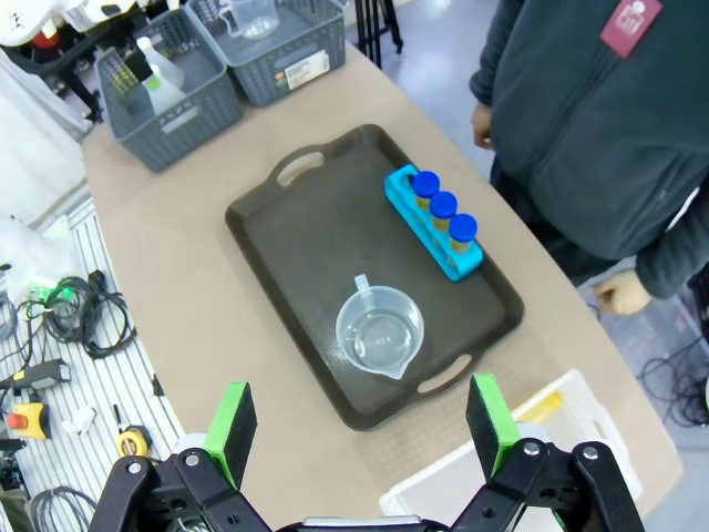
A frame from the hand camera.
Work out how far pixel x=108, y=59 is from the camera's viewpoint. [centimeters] It's roughly 64.8 centimeters from the lens.
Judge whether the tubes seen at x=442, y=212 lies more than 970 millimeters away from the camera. No
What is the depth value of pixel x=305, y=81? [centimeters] About 68.7 centimeters from the camera.
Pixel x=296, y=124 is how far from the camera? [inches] It's about 26.4 inches away.
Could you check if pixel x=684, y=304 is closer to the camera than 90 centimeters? No
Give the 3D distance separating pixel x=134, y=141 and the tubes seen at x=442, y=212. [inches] Estimated: 19.6 inches.
